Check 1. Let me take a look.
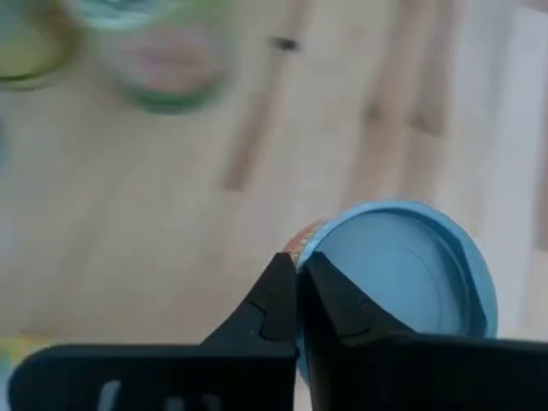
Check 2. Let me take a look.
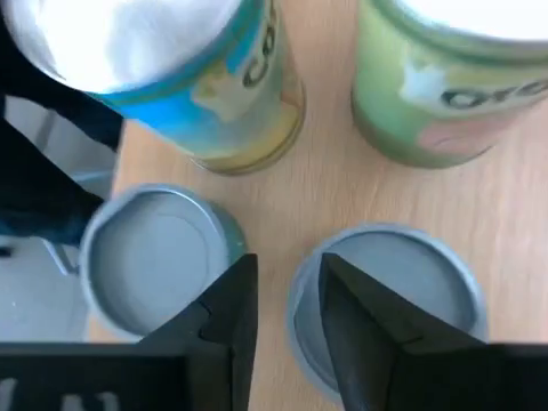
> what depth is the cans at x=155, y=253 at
Roughly 14.7 centimeters from the viewpoint.
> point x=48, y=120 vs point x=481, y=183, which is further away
I'd go with point x=48, y=120.
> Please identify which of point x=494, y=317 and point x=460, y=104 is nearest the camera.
Point x=460, y=104 is closer to the camera.
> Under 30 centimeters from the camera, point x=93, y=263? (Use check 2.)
Yes.
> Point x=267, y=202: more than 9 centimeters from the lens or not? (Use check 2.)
Yes.
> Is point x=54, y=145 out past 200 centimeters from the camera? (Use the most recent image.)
No.
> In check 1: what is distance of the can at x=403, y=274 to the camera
It's about 12.1 centimeters away.
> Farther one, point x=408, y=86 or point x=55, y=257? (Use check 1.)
Point x=408, y=86 is more distant.
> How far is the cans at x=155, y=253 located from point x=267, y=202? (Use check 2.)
My estimate is 5.3 centimeters.
